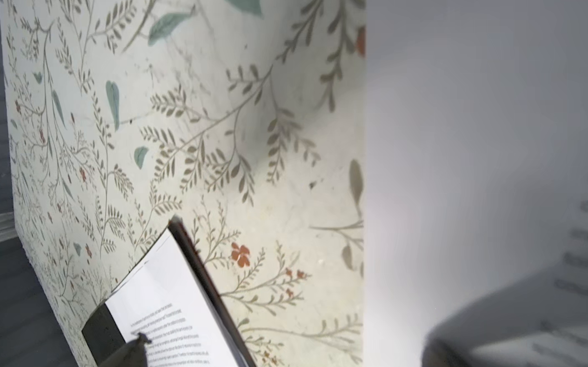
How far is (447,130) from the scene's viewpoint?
0.250 ft

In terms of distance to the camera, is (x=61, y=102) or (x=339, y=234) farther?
(x=61, y=102)

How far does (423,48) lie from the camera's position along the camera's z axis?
7.6cm

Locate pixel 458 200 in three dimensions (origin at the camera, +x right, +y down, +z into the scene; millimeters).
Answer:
(45, 5, 78)

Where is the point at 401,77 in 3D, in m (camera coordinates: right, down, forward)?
(0.030, -0.027, 0.080)

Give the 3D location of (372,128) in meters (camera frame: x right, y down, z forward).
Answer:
(0.024, -0.016, 0.088)

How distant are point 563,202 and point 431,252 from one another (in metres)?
0.032

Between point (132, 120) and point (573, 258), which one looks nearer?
point (573, 258)

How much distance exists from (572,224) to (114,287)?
0.351m

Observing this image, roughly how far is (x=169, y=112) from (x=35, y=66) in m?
0.224

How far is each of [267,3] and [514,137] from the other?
84 mm

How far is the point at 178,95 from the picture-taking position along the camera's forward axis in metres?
0.143

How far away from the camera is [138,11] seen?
0.146 m

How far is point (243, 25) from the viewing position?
0.108 meters

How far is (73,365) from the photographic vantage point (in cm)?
65.3

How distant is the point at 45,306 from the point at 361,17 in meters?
0.931

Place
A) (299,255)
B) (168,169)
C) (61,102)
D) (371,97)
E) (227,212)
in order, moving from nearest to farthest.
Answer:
1. (371,97)
2. (299,255)
3. (227,212)
4. (168,169)
5. (61,102)

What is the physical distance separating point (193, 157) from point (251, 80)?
0.057m

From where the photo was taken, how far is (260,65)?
108 millimetres

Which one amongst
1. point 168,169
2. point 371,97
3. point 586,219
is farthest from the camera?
point 168,169

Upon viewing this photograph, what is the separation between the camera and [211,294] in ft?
0.562

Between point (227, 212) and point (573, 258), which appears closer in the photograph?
point (573, 258)

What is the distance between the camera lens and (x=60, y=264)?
1.453 feet
